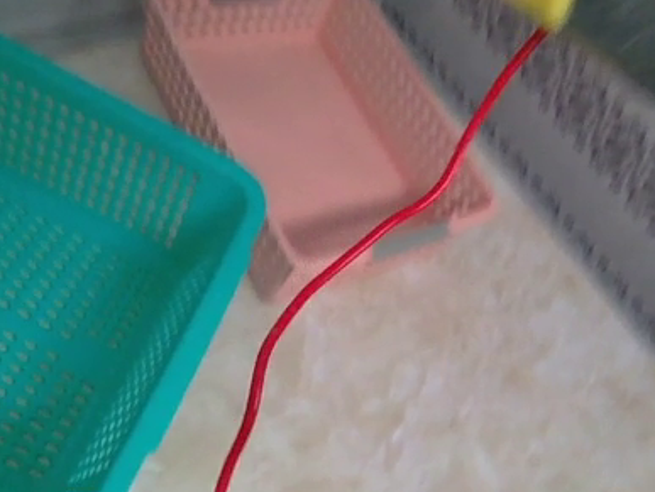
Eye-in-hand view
Along the camera's viewing axis, the pink basket at (295, 85) is 0.663 m out.
The estimated depth of the point at (137, 125) from the camera is 0.440 m.
The distance from the camera to the point at (104, 410) is 0.428 m.
